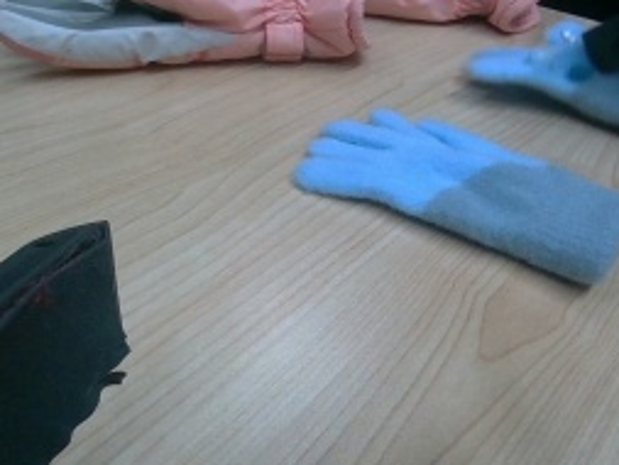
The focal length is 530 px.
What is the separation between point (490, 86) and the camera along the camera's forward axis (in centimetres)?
31.1

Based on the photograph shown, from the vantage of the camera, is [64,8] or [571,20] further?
[571,20]

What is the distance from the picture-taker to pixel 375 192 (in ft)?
0.687

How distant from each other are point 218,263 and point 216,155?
0.233 ft

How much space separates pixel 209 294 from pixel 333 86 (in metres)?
0.169

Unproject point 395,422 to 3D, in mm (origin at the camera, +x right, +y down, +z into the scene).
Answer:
(23, 50, 140)

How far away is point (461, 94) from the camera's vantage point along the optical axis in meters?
0.301

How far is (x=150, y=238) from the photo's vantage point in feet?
0.632

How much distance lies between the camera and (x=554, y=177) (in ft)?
0.689

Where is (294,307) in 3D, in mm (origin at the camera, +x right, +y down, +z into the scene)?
(-5, 24, 170)

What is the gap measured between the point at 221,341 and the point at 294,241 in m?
0.051

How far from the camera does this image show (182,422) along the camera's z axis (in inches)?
5.42

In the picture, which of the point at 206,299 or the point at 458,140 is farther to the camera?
the point at 458,140

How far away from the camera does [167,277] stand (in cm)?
17.8

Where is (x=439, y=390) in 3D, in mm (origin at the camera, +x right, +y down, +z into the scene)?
(36, 44, 148)

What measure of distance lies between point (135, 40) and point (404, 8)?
0.644ft

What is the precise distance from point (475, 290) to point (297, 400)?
74mm

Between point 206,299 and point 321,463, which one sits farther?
point 206,299

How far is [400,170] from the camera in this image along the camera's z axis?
0.708ft

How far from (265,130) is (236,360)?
13.5cm

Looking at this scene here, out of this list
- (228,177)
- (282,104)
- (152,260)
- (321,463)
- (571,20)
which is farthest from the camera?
(571,20)

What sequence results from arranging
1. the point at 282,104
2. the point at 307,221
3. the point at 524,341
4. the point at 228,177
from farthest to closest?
the point at 282,104 → the point at 228,177 → the point at 307,221 → the point at 524,341

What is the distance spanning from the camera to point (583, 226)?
0.184 m
